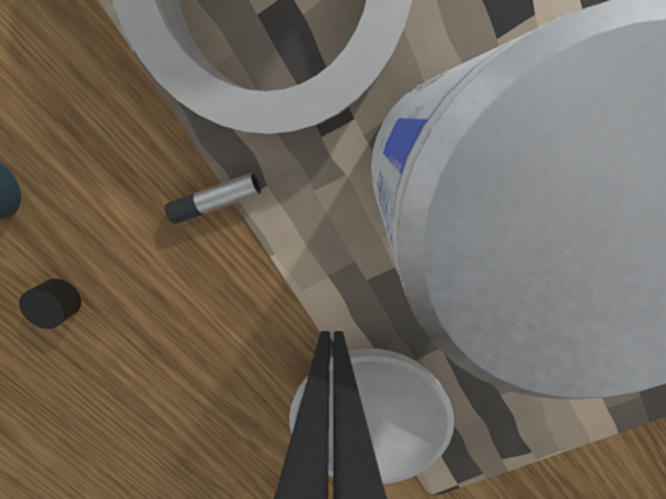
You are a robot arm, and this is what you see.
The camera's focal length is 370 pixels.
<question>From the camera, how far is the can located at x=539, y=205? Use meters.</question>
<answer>That's 0.062m.</answer>
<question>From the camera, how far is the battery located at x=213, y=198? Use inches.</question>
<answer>Depth: 6.5in.</answer>
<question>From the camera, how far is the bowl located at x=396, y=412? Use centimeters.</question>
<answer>Roughly 21.0cm from the viewpoint.</answer>
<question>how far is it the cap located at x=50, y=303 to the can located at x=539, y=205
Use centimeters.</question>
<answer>My estimate is 21.9cm.</answer>
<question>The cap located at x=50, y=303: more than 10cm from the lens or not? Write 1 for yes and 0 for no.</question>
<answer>1</answer>
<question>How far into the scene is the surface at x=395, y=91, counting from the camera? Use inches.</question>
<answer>Roughly 6.2in from the viewpoint.</answer>
